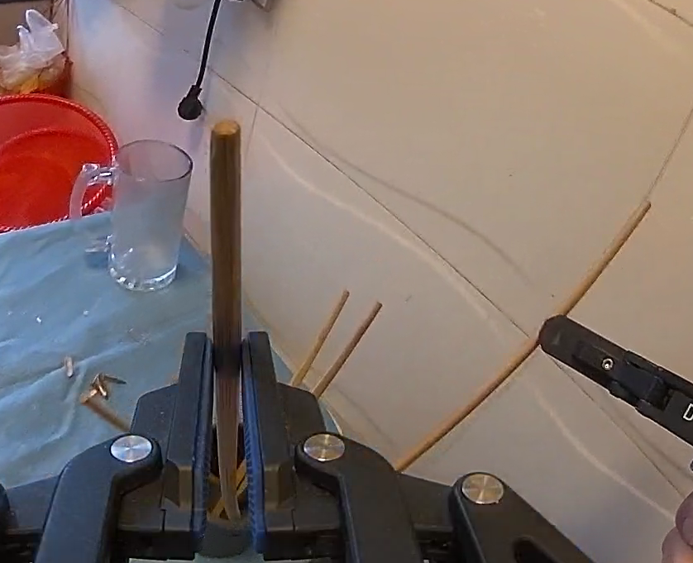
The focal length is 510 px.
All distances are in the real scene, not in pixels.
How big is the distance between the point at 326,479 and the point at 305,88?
0.541 metres

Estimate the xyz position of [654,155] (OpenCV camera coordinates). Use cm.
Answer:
(24.0, -8.3, 32.7)

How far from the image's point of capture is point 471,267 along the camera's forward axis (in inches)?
18.89

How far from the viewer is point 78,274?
509mm

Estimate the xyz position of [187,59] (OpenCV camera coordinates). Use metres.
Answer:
(-0.236, -0.341, 0.699)

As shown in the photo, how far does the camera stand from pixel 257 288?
2.430 feet

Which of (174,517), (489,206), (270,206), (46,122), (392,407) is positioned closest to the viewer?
(174,517)

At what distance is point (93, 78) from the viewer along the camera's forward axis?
978 mm

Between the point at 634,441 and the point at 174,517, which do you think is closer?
the point at 174,517

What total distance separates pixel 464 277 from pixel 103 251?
404mm

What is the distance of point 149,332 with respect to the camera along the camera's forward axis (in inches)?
19.40

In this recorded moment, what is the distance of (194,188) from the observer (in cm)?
78.7

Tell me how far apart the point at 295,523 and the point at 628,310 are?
0.392 metres

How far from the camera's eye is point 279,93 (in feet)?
1.920

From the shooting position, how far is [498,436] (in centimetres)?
50.9

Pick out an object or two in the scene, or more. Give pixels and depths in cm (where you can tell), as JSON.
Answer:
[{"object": "glass mug", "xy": [148, 217]}, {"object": "dark wooden chopstick", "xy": [226, 235]}, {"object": "red basin", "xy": [21, 174], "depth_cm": 79.0}]

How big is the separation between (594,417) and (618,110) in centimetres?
26.3
